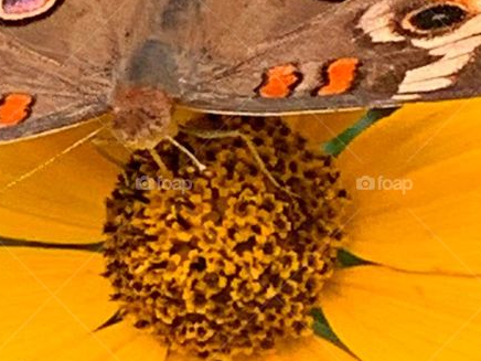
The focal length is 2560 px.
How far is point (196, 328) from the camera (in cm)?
14.4
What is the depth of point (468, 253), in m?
0.14
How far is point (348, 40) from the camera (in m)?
0.14
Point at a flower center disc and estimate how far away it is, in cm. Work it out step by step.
Position in the image: (224, 236)
Edges: (142, 327), (307, 144)
Apparent size = √((307 − 142)² + (327 − 144)²) = 246 px
Real size ≈ 1.4 cm
Distance from the camera = focal length × real size ÷ apparent size = 2560 × 1.4 ÷ 246 = 14.6 cm
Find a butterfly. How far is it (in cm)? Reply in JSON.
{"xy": [179, 31], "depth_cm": 14.5}
